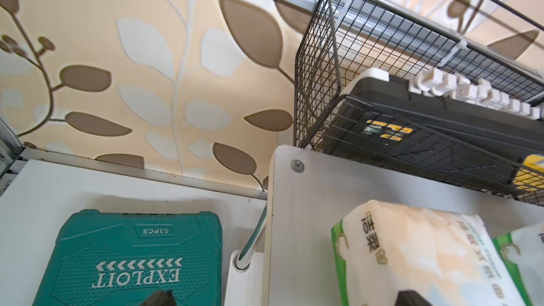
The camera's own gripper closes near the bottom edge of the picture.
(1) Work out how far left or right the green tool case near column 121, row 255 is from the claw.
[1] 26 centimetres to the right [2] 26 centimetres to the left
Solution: 2
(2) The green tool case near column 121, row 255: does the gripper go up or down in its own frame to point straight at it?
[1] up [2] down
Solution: 2
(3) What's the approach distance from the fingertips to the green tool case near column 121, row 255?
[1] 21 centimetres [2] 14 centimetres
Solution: 1
